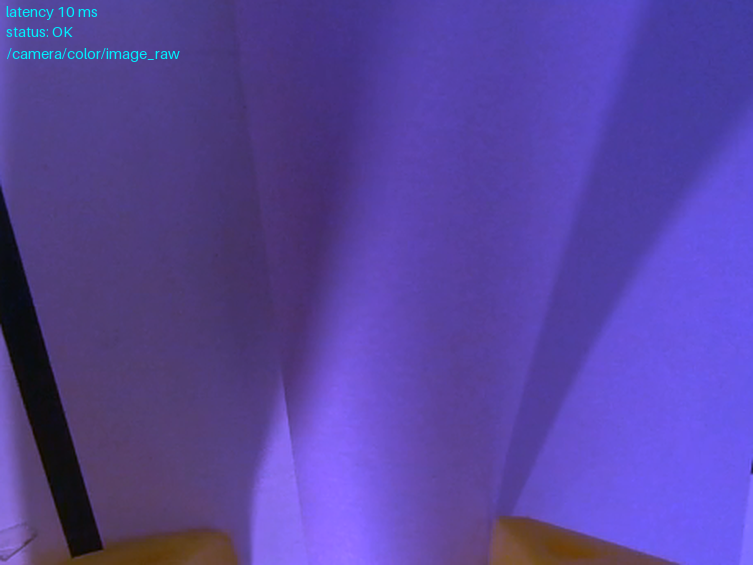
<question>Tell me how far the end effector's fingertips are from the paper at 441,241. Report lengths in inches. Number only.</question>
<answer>1.8</answer>
